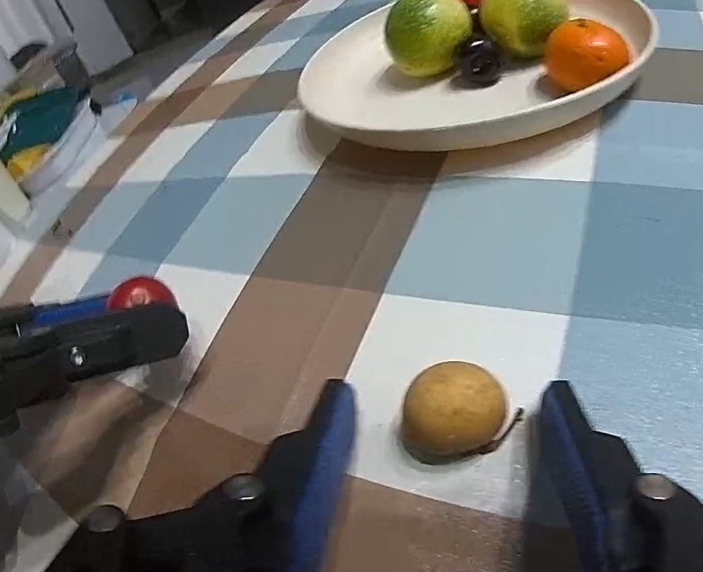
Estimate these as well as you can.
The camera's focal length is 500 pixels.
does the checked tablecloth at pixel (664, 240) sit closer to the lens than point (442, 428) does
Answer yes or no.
no
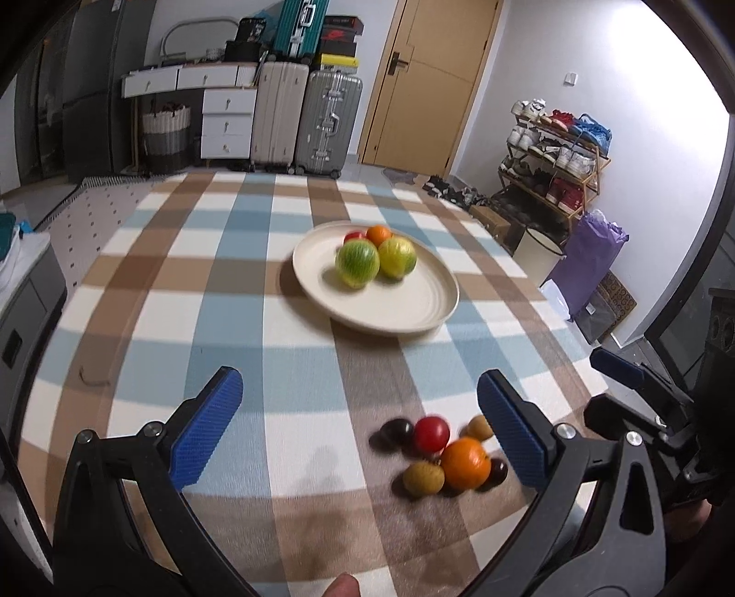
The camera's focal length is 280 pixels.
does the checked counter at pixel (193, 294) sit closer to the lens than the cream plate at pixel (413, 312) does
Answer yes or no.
yes
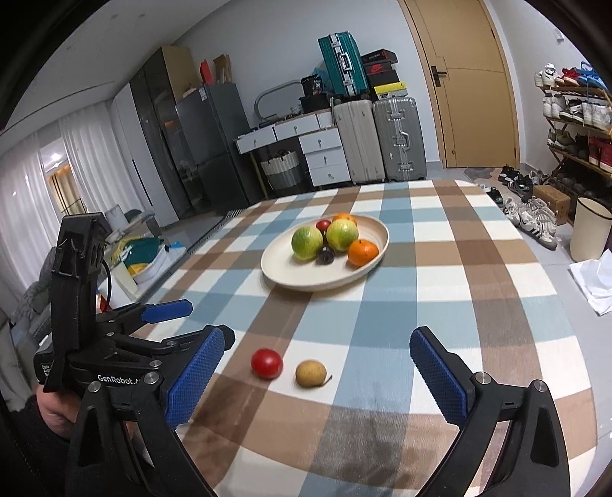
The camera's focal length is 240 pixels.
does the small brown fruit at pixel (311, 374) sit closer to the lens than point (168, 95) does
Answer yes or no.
yes
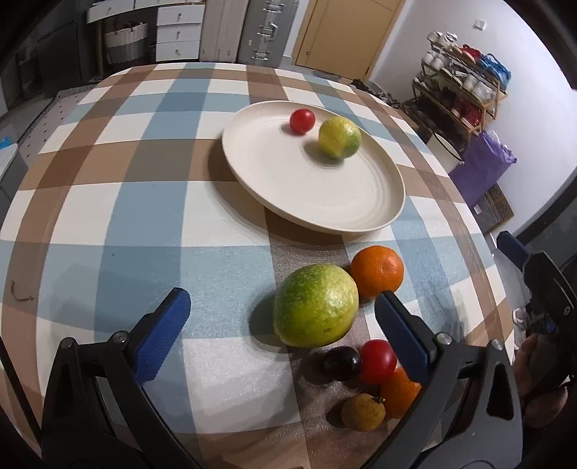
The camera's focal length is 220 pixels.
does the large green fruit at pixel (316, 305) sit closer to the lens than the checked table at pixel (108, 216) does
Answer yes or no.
yes
